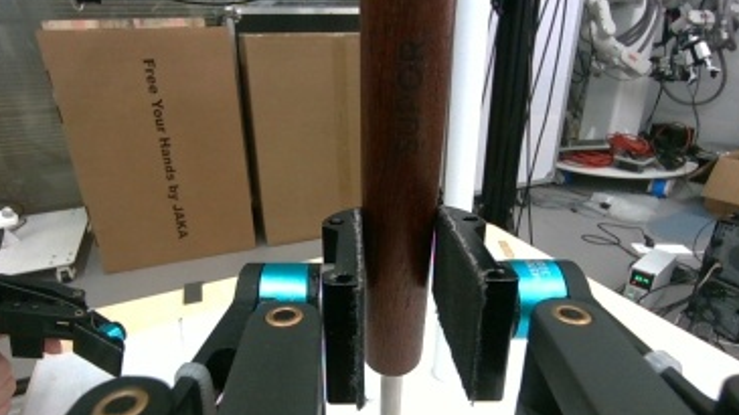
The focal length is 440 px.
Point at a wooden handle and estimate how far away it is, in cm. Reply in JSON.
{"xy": [405, 13], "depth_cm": 8.5}
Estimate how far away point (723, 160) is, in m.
2.14
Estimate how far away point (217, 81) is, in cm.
172.2
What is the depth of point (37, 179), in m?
2.29
